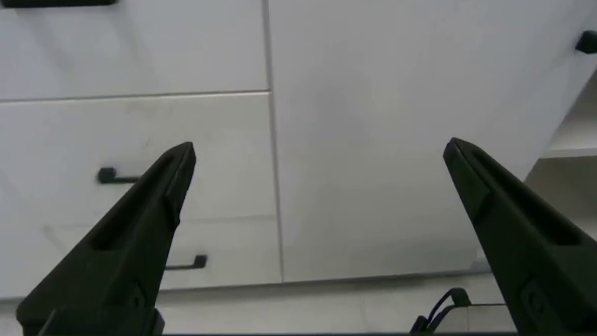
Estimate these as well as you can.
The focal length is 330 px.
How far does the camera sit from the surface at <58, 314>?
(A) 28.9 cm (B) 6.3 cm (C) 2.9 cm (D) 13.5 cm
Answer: (B) 6.3 cm
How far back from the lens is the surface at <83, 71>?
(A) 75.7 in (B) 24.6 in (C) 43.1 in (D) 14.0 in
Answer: (D) 14.0 in
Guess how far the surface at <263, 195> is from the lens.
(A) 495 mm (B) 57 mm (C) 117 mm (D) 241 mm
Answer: (A) 495 mm
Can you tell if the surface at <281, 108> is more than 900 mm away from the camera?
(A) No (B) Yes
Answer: (A) No
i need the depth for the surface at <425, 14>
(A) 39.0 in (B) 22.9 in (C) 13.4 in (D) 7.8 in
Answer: (C) 13.4 in
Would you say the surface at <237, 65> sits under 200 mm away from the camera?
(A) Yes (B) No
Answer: (B) No
